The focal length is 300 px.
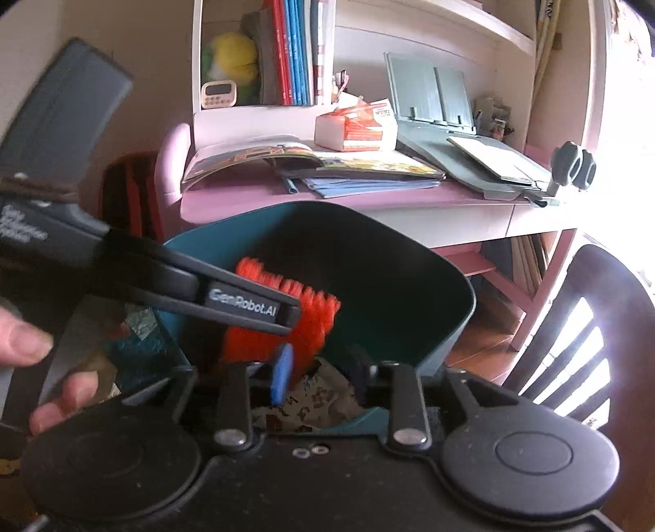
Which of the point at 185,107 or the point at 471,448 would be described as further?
the point at 185,107

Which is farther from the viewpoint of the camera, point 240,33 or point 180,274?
point 240,33

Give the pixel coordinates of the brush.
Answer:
(314, 324)

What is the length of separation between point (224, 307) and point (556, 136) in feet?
4.164

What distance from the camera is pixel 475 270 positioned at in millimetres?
1217

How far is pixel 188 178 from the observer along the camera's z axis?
0.357 meters

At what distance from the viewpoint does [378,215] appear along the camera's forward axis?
397 mm

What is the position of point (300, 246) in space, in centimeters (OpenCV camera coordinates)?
(-2.4, -3.6, 35.5)

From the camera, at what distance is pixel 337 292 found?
1.197 feet

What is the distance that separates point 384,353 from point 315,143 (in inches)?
15.86

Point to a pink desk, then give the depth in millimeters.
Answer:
(369, 205), 374 millimeters

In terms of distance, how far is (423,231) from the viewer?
1.453 ft

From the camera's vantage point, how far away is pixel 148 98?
0.627 m

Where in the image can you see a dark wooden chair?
(581, 327)

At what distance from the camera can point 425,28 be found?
2.338 ft

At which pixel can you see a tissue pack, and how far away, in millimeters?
(356,127), 472 millimeters

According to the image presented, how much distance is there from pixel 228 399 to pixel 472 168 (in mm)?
573

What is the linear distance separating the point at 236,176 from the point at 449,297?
0.323m

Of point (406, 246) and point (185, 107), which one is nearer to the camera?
point (406, 246)

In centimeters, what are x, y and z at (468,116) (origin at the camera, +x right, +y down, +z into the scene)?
(47.1, -51.6, 79.4)

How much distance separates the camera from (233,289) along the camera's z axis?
11.4cm

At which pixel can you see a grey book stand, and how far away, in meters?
(442, 107), 0.756 meters
